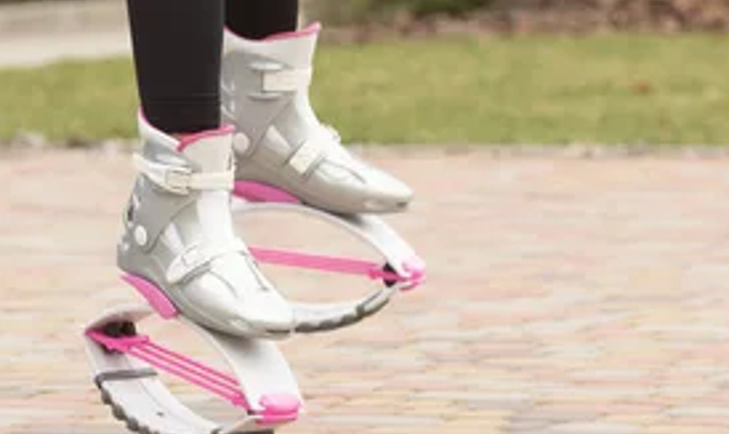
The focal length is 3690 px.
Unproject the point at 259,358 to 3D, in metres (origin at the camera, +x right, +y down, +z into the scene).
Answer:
(-0.15, 0.20, 5.12)

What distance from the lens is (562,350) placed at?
689 cm

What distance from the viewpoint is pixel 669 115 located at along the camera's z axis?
42.3 ft

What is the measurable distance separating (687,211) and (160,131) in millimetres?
4657

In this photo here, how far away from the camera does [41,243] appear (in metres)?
9.07

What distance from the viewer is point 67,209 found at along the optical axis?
32.8ft

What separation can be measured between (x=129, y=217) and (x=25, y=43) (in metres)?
16.0

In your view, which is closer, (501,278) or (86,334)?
(86,334)

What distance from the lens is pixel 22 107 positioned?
13779 mm

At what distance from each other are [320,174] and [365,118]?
24.9ft

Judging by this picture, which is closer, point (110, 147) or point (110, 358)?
point (110, 358)

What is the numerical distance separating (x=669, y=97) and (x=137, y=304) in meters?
8.53

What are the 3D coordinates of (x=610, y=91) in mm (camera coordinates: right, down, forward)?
(939, -477, 14095)

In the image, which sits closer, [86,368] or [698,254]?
[86,368]

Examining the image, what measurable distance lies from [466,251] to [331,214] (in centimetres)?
333

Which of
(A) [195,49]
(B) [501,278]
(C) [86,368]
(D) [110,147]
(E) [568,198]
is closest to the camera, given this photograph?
(A) [195,49]

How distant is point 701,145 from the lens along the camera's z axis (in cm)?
1173

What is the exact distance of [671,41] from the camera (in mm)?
16988

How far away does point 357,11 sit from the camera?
1935 centimetres

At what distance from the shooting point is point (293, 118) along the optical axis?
17.7 feet

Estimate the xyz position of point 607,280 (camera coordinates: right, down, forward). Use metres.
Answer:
(0.53, 0.14, 8.07)

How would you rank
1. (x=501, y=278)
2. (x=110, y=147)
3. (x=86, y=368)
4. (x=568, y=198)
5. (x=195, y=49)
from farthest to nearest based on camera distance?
(x=110, y=147) → (x=568, y=198) → (x=501, y=278) → (x=86, y=368) → (x=195, y=49)

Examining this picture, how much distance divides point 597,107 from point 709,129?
1.06 metres
